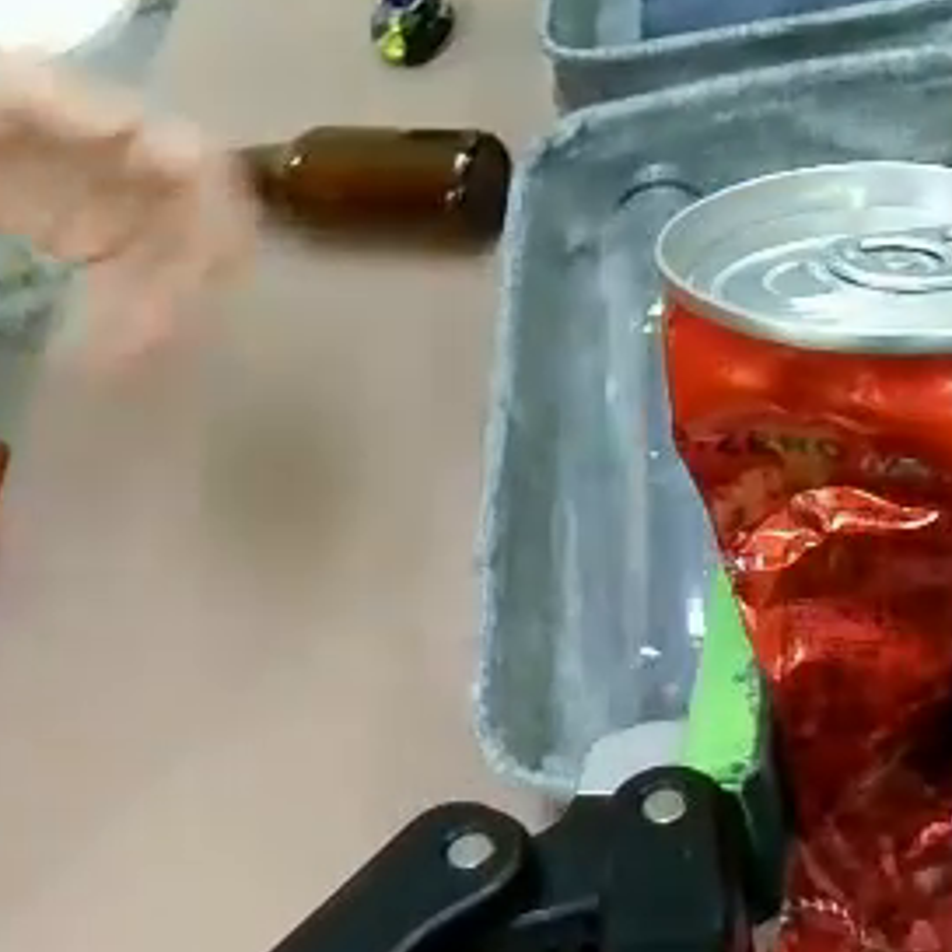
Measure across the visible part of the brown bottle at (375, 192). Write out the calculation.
True size: about 5.5 cm
Endpoints: (374, 234), (377, 129)
Apparent size = sqrt((377 - 374)^2 + (234 - 129)^2) = 105 px
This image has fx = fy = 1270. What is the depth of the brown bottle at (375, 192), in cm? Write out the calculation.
Depth = focal length * true size / apparent size = 1270 * 5.5 / 105 = 66.5 cm
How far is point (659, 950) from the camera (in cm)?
8.9
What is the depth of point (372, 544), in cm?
53.0
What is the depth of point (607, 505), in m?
0.482
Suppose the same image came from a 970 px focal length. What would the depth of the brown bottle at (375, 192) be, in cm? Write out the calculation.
Depth = focal length * true size / apparent size = 970 * 5.5 / 105 = 50.8 cm
